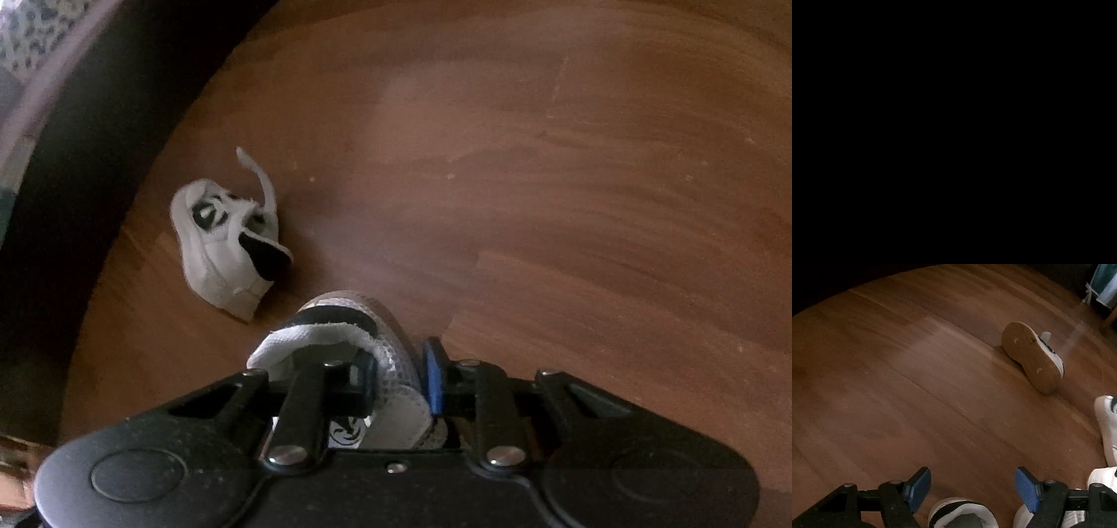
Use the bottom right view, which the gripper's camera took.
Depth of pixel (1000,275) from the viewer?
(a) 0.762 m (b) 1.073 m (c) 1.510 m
a
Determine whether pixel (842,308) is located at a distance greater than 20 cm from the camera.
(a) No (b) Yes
b
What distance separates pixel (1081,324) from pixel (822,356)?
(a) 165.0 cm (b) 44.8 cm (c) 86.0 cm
c
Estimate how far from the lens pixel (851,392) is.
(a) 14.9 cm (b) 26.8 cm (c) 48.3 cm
b
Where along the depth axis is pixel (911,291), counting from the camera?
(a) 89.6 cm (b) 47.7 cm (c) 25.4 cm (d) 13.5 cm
b
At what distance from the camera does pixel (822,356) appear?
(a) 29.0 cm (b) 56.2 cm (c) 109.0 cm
a
